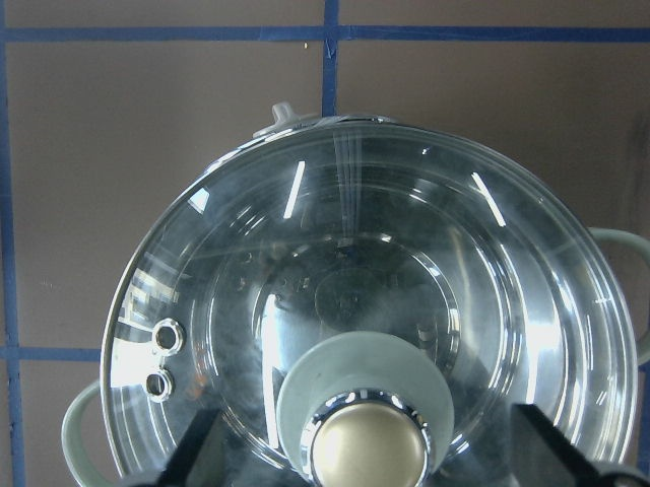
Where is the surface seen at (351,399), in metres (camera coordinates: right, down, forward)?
(0.007, 0.052, 0.152)

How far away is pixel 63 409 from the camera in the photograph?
14.18 inches

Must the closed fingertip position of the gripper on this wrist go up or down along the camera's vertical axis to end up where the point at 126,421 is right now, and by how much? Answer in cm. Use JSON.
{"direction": "down", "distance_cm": 2.4}

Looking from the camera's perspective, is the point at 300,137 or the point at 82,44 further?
the point at 82,44

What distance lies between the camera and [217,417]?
13.7cm

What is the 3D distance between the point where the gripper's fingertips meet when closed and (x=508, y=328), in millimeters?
100

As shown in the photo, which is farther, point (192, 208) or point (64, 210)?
point (64, 210)

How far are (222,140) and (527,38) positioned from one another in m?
0.23

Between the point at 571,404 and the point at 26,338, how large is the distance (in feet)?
1.21

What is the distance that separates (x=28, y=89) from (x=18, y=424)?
25.6cm

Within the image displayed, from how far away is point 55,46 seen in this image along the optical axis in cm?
33.7

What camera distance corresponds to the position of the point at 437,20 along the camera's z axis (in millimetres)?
327

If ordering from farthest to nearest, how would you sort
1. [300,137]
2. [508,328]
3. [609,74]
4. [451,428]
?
[609,74], [508,328], [300,137], [451,428]

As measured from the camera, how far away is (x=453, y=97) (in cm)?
33.1

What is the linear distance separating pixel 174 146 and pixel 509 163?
241 millimetres

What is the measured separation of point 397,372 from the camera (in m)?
0.17

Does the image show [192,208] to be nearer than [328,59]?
Yes

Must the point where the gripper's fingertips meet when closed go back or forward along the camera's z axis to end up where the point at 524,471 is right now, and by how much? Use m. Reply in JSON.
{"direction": "back", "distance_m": 0.027}

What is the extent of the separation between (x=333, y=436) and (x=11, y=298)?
31.8 cm

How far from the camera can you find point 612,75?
32.6 centimetres

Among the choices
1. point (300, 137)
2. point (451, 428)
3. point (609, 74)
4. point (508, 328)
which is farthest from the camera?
point (609, 74)

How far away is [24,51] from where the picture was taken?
0.34m

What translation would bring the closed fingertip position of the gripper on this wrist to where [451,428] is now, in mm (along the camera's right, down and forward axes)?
(35, 12, 21)

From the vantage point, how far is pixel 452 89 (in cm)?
33.0

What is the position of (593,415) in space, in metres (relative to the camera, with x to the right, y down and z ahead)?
(0.113, 0.076, 0.201)

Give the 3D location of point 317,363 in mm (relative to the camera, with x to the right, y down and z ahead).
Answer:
(-5, 46, 176)
